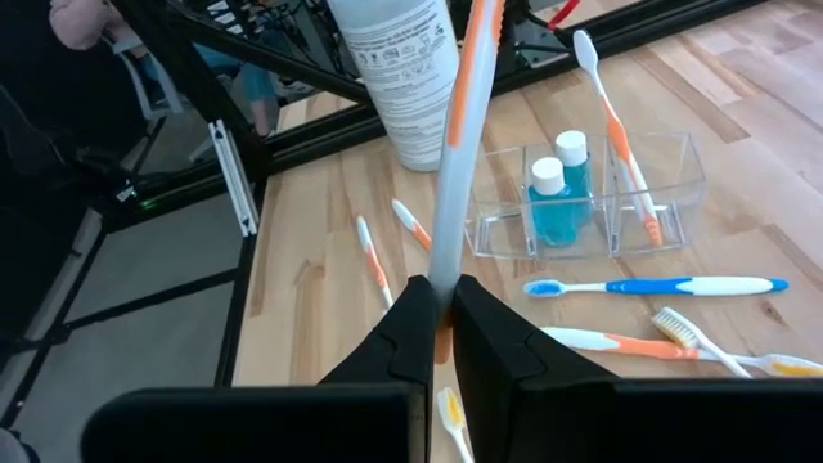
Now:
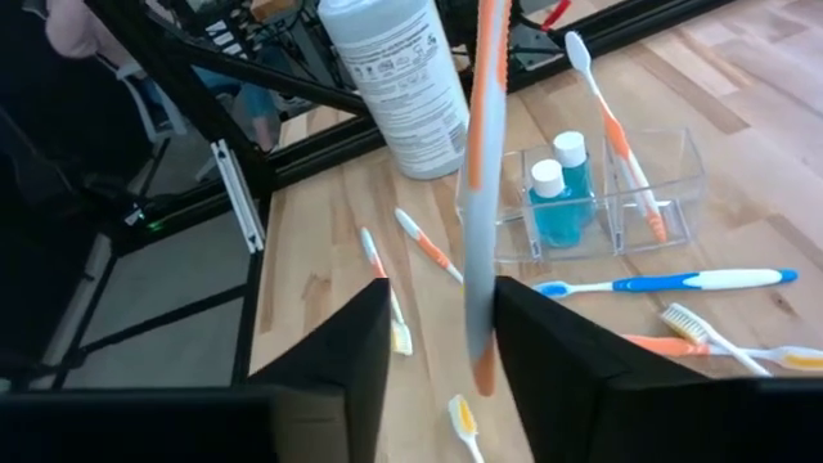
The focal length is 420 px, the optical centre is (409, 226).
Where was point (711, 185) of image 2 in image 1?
[709, 192]
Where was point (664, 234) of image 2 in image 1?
[659, 238]
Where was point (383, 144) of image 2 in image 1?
[384, 134]
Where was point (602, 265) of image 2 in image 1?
[597, 266]
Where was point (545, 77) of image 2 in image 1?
[550, 76]
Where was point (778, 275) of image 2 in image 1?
[769, 284]
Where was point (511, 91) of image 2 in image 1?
[513, 88]
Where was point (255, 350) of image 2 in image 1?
[244, 333]
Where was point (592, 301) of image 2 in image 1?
[585, 301]
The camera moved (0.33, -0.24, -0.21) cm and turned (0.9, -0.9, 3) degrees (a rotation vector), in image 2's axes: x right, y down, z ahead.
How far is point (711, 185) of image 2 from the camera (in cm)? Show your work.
Match in image 1: (709, 192)
Lens distortion: small
Without the rotation = (709, 192) rotated by (-0.9, 0.9, -3) degrees = (717, 182)
Shift in x = 717 − 711 = 6 px, too small to triangulate
Depth ≈ 36.5 cm
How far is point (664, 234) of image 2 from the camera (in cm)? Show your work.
Match in image 1: (659, 238)
Lens distortion: small
Without the rotation = (659, 238) rotated by (-0.9, 0.9, -3) degrees = (669, 231)
Shift in x = 669 − 664 = 5 px, too small to triangulate
Depth ≈ 34.5 cm
